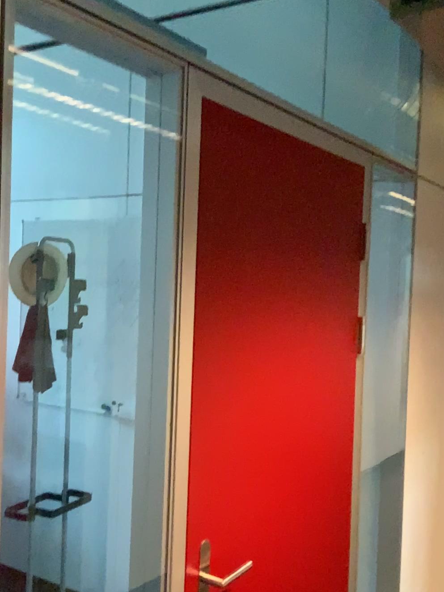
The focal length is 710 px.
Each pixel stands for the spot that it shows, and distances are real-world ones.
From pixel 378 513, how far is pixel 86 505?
1.49 metres

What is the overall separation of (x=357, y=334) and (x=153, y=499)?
1021 mm

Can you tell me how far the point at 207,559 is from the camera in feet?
5.19

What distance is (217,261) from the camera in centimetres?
158

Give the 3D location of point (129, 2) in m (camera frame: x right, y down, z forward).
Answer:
(-0.45, -1.44, 3.50)

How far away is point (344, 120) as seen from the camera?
9.57 feet

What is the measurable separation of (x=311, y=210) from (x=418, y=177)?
0.93 meters

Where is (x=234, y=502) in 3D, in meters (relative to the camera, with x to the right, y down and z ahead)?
(0.03, 0.49, 1.68)

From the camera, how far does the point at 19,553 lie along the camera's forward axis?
12.6 ft

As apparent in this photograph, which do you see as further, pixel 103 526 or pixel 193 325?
pixel 103 526

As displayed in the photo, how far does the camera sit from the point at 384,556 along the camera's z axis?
2712 mm

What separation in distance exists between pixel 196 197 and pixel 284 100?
5.36 ft

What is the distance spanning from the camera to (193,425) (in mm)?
1522

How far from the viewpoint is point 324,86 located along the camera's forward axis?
296cm

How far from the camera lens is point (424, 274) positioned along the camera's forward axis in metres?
2.80

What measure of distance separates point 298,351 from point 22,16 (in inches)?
44.3

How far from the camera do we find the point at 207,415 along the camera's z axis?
61.8 inches

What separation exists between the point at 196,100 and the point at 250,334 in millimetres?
558

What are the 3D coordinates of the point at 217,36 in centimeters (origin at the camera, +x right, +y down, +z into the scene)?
(-2, -118, 324)
